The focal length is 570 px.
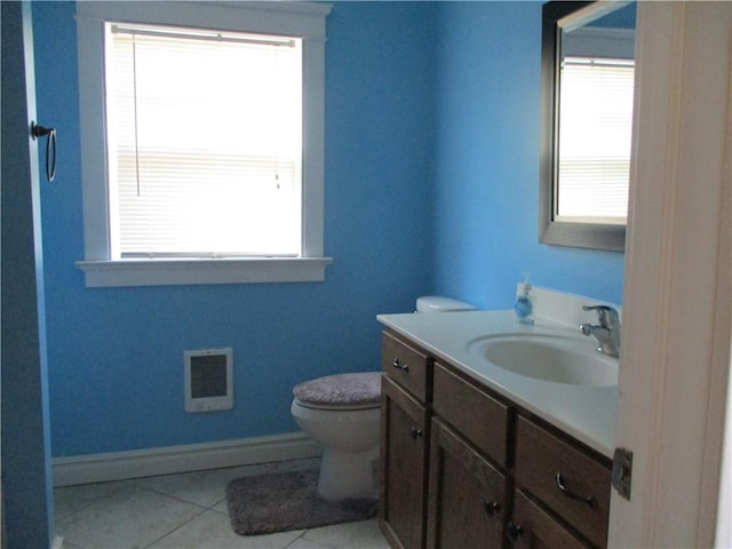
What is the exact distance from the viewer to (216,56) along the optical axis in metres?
2.47

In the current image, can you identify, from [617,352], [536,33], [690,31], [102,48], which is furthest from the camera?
[102,48]

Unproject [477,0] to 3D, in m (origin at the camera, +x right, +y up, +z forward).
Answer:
(0.45, 1.11, 2.30)

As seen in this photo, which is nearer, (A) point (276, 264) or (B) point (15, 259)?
(B) point (15, 259)

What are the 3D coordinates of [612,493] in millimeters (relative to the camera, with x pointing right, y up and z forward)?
(289, -257, 666)

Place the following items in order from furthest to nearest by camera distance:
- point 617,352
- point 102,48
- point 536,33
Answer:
point 102,48
point 536,33
point 617,352

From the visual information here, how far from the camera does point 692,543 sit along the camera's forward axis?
1.94 feet

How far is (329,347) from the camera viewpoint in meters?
2.73

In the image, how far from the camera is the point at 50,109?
228 cm

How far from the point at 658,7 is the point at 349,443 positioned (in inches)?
74.5

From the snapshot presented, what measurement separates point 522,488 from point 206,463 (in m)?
1.84

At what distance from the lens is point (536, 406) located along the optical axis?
108 cm

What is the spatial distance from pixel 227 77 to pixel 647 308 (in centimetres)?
229

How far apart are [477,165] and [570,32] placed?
678 mm

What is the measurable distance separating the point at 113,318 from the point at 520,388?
6.22 feet

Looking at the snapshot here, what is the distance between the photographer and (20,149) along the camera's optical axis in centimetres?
159

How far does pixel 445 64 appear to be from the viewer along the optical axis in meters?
2.62

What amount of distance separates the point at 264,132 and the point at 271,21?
472mm

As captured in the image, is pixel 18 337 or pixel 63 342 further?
pixel 63 342

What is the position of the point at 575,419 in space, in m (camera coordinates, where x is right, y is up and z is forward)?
(0.37, -0.25, 1.00)

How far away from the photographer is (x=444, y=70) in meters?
2.63

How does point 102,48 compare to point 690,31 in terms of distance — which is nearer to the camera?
point 690,31

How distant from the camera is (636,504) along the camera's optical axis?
2.03 feet
